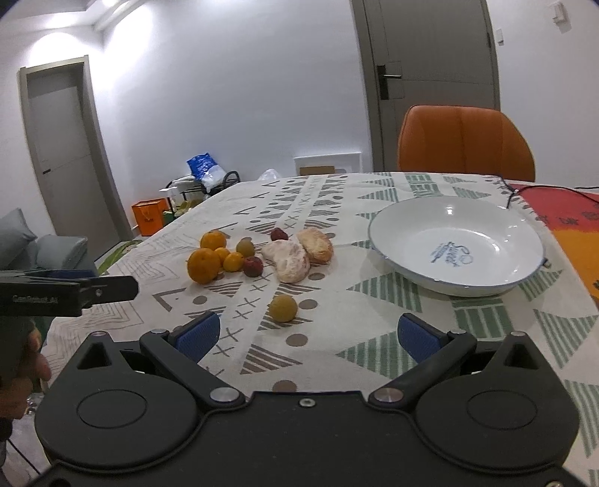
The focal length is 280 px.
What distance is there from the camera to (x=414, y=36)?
1235 millimetres

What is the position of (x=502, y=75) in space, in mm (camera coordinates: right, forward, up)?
(1172, 1130, 1033)

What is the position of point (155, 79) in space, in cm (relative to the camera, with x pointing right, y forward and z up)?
(-125.0, 174.8, 138.2)

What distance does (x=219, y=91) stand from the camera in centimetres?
171.8

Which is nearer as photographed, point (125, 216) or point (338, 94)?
point (338, 94)

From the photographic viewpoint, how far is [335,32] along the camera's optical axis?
134.9 cm

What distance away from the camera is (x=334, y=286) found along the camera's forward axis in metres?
0.28

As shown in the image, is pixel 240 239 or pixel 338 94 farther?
pixel 338 94

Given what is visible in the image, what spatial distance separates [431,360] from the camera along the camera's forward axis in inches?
2.73

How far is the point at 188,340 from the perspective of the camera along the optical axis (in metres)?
0.10

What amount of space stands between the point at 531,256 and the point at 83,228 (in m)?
2.92

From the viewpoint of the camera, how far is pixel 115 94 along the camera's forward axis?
1881 millimetres

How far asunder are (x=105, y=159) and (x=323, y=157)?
205.3 centimetres

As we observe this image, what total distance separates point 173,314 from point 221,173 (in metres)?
1.86

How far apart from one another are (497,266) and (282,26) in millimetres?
1885

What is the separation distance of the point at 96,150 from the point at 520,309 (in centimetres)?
296.7

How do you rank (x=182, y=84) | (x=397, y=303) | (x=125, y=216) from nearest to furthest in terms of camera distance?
(x=397, y=303) → (x=182, y=84) → (x=125, y=216)

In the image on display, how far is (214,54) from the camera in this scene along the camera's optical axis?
5.152ft

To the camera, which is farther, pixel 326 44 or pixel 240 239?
pixel 326 44

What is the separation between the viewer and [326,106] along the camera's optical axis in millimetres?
1627

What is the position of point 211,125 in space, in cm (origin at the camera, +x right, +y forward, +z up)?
(-72.0, 187.3, 91.9)

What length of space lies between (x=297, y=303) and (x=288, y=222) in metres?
0.18

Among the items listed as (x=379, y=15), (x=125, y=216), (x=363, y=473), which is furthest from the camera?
(x=125, y=216)
